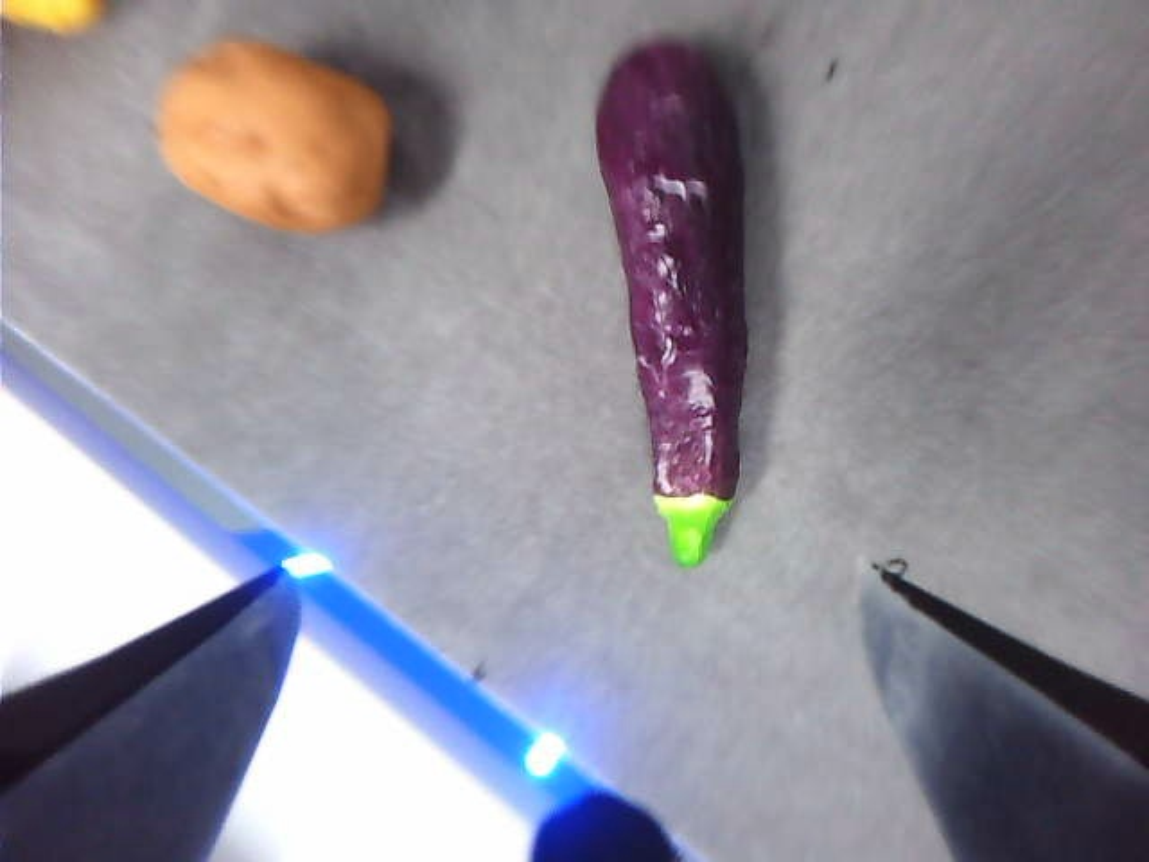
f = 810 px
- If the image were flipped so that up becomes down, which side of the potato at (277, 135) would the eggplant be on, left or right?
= right
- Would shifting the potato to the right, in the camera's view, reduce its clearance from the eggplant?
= yes
